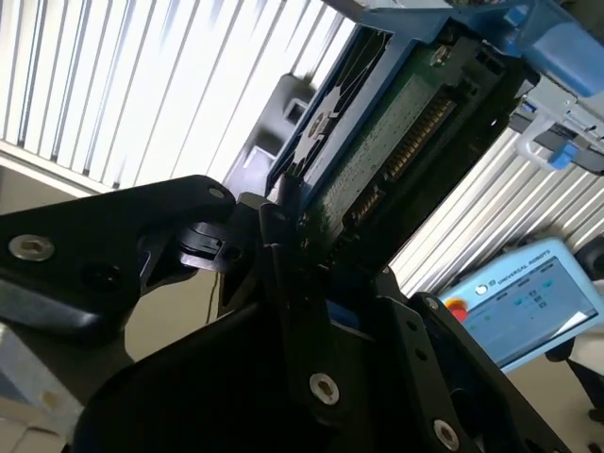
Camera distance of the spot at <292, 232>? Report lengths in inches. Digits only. 4.7
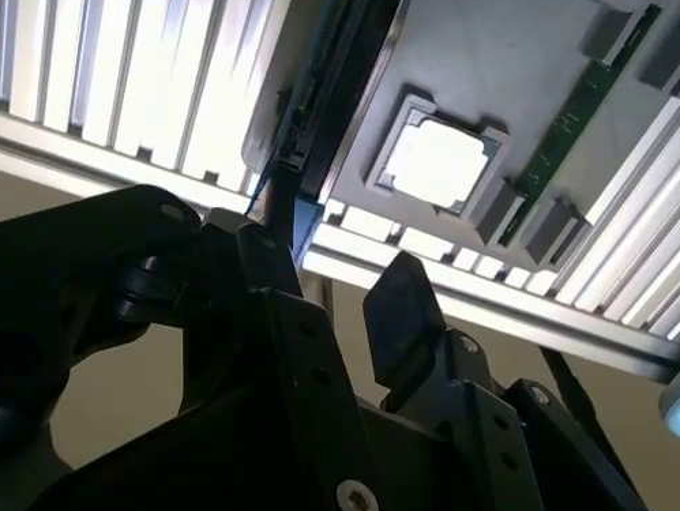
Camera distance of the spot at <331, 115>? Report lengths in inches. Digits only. 5.7
